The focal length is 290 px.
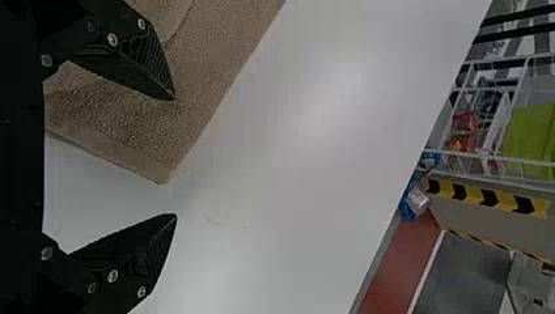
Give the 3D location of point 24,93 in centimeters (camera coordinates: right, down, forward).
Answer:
(-8.0, -1.9, 8.7)

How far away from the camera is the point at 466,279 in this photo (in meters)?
3.548

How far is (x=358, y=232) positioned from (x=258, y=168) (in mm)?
230

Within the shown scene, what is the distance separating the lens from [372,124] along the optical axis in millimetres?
444

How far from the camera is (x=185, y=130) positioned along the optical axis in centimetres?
24.3

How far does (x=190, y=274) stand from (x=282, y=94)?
21.3 cm

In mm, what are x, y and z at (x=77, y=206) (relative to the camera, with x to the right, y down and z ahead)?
(-156, 39, 216)

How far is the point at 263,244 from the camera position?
33.6 cm

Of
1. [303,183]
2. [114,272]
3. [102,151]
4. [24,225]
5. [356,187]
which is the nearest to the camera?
[24,225]

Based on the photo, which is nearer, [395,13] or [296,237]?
[296,237]

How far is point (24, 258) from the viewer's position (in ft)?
0.281

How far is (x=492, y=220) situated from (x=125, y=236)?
266.5cm

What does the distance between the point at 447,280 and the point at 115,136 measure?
148.02 inches

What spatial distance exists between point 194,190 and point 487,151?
2089 mm

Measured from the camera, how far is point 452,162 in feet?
5.719

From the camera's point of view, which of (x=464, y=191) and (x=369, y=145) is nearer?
(x=369, y=145)

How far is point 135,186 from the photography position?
0.240 meters

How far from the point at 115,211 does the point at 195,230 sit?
0.075 meters

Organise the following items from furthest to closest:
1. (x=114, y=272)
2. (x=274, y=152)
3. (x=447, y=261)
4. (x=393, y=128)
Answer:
(x=447, y=261) > (x=393, y=128) > (x=274, y=152) > (x=114, y=272)

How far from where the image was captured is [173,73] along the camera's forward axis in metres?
0.235

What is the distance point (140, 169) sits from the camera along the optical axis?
0.221m

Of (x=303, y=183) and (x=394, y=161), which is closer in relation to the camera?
(x=303, y=183)

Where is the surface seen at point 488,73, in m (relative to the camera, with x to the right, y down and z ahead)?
(1.855, -0.734, 2.522)
